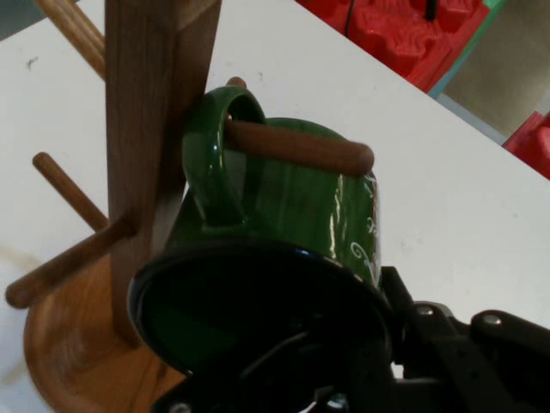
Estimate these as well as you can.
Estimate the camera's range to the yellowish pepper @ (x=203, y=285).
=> The camera can't see the yellowish pepper from here.
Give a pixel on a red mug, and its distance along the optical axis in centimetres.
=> I can't answer that: there isn't a red mug in the photo.
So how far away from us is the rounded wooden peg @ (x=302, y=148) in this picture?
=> Around 14 cm
